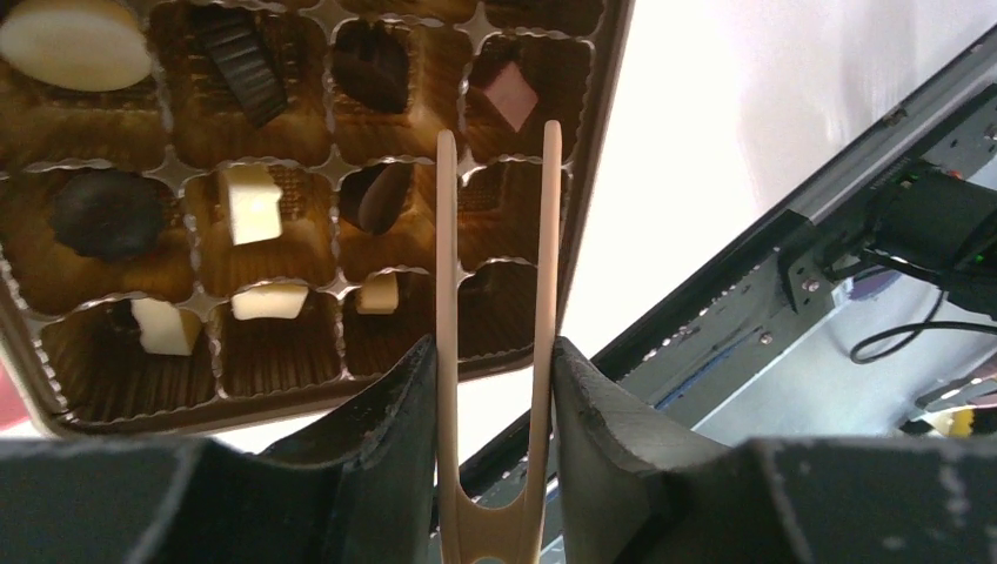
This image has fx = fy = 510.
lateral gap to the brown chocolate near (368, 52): 4.1 cm to the left
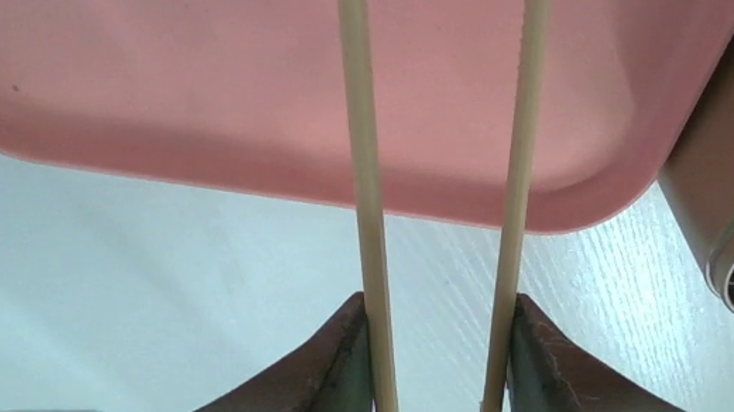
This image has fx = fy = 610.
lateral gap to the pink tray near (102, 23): 9.4 cm to the left
